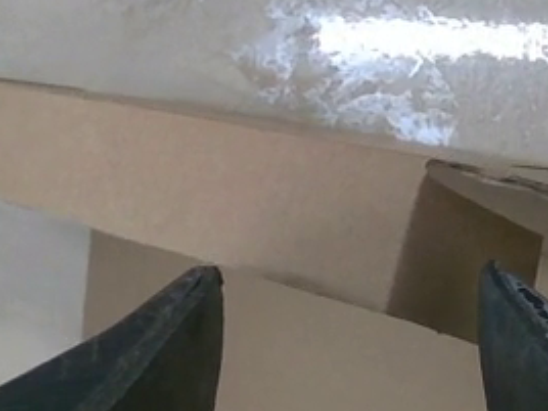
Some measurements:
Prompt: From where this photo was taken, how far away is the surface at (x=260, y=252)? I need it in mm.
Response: Its depth is about 162 mm.

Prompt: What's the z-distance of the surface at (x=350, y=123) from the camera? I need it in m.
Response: 0.308 m or so.

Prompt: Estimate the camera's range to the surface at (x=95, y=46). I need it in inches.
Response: 15.1 in or so.

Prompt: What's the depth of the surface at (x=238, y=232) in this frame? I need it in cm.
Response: Roughly 16.5 cm.

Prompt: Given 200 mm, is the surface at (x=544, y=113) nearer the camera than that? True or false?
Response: False

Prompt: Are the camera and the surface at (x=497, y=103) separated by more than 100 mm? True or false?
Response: True

